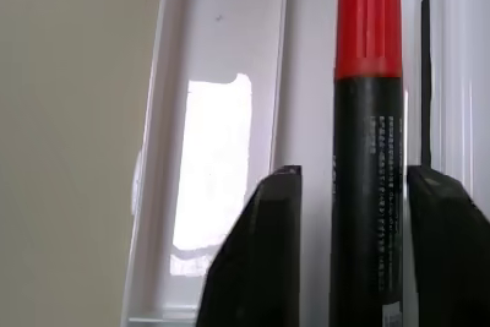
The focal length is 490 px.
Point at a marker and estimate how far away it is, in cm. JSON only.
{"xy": [365, 299], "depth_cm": 10.9}
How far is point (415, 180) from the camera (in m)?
0.109
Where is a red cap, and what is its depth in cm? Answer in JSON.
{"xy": [368, 14], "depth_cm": 11.4}
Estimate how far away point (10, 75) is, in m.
0.151
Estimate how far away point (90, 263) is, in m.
0.143
